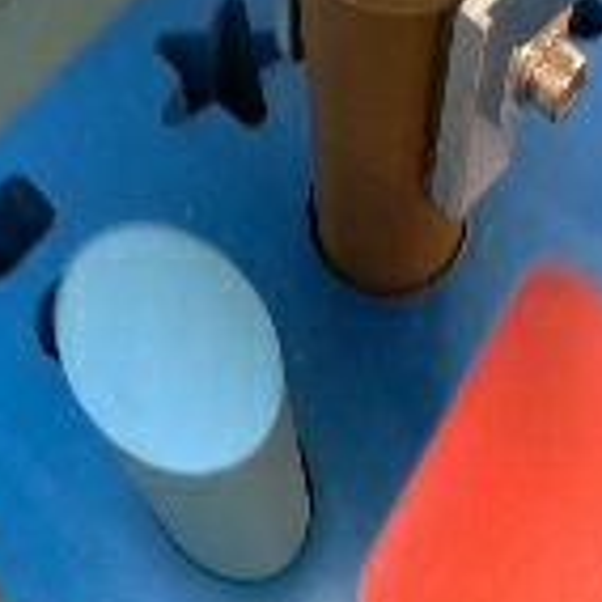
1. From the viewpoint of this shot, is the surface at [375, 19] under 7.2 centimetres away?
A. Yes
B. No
B
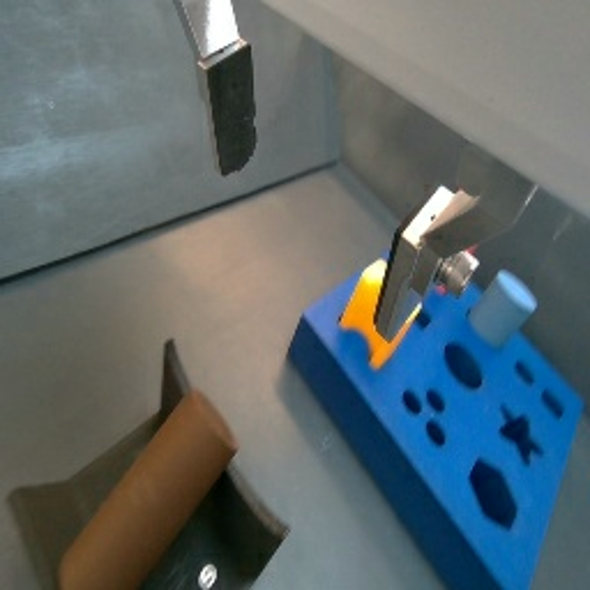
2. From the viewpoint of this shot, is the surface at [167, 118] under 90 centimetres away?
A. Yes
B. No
A
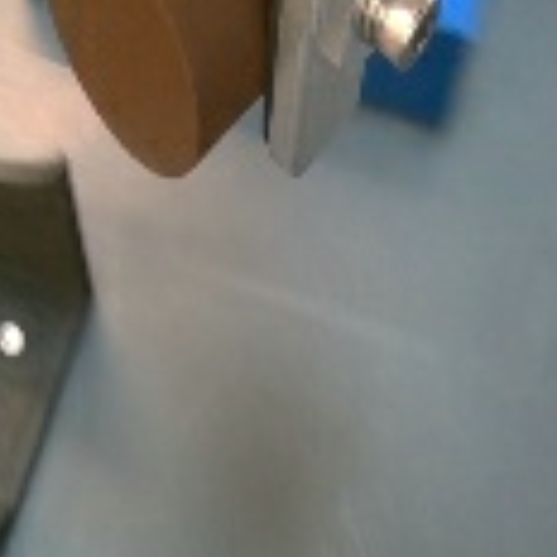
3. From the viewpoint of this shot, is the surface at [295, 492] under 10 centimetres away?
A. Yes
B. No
B
